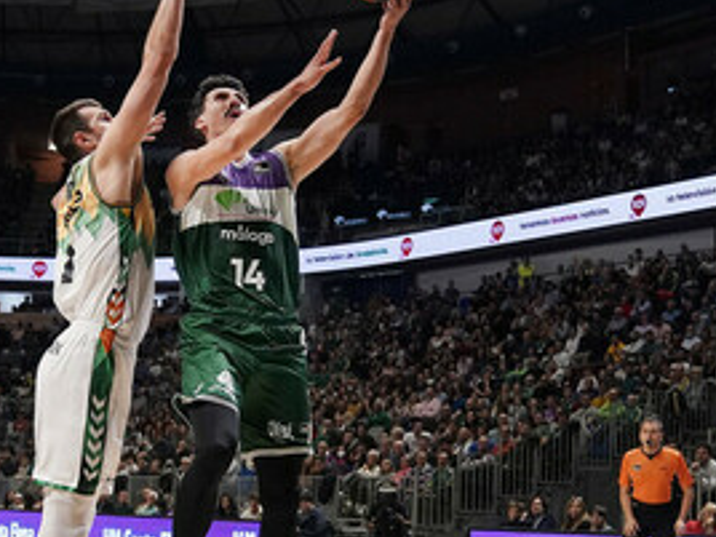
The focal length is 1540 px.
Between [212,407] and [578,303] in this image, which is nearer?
[212,407]

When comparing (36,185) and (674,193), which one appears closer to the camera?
(674,193)

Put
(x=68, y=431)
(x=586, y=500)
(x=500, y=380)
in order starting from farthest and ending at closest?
1. (x=500, y=380)
2. (x=586, y=500)
3. (x=68, y=431)

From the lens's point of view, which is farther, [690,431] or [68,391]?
[690,431]

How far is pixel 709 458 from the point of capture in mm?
18659

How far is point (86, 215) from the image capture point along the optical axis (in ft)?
17.0

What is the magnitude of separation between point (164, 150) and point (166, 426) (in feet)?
34.6

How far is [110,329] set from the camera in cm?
500

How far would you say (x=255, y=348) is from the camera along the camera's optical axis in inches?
245

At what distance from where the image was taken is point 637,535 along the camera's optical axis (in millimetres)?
13573

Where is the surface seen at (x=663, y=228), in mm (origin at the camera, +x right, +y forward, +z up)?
(6210, 31949, 824)

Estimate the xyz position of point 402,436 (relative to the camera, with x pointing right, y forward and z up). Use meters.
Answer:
(0.70, 25.23, -2.74)

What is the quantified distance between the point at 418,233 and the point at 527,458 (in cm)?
1233

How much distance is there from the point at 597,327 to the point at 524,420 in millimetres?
4355

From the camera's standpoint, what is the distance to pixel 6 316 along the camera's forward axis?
136 ft

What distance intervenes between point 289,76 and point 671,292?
14.5 metres

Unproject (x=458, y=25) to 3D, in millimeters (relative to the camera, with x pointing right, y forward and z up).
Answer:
(2308, 35851, 5642)

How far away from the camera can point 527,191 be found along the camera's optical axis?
33.2m

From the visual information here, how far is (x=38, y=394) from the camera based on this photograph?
5.08 m

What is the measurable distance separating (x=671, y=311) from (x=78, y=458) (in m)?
23.3

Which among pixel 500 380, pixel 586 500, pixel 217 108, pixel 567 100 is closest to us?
pixel 217 108

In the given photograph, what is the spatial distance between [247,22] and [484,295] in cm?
956

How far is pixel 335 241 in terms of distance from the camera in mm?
36756
